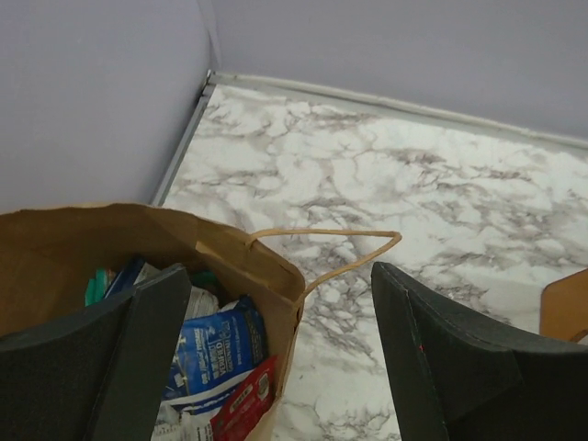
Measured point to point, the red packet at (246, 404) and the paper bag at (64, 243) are 220 millimetres apart.
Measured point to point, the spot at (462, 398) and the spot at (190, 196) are 555 millimetres apart.
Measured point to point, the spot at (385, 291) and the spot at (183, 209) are 491 millimetres apart.
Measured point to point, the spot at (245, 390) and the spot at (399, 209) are 366 millimetres apart.
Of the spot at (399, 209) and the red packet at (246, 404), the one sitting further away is the spot at (399, 209).
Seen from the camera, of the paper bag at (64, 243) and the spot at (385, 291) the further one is the paper bag at (64, 243).
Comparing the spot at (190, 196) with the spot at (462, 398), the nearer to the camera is the spot at (462, 398).
